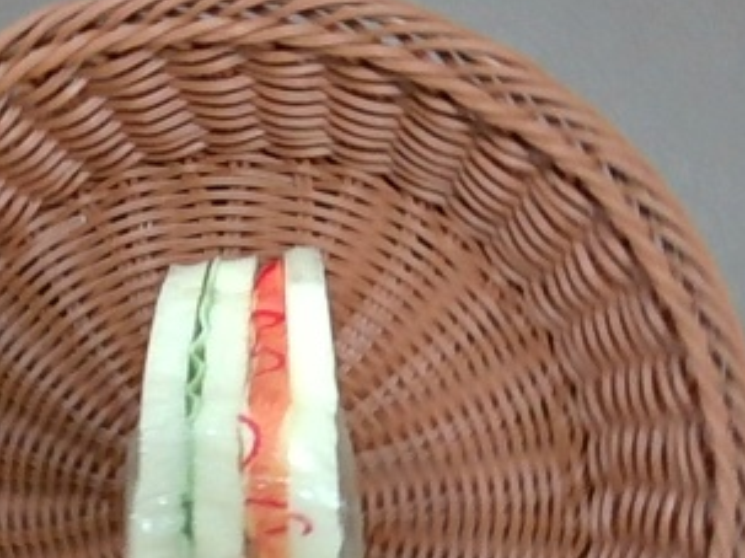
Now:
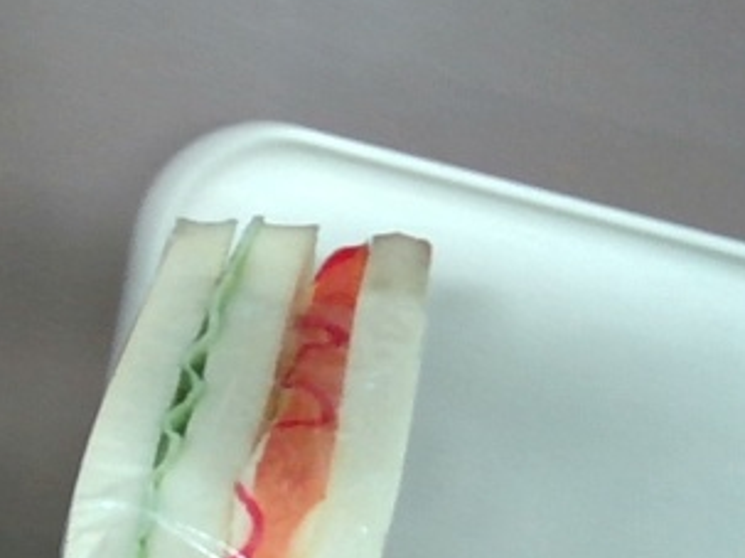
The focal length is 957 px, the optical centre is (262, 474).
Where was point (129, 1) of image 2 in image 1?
out of view
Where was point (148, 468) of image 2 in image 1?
moved
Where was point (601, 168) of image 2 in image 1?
out of view
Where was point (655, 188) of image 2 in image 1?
out of view
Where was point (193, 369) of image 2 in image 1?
moved
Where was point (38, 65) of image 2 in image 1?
out of view
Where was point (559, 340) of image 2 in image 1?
out of view
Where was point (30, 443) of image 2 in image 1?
out of view
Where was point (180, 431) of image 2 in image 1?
moved
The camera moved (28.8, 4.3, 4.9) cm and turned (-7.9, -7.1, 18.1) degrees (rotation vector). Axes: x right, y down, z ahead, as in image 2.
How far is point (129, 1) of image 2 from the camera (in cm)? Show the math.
In image 1: out of view, so can't triangulate
Estimated depth ≈ 23.5 cm
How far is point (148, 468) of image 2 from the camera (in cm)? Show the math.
In image 1: it moved, so can't triangulate
Estimated depth ≈ 13.5 cm
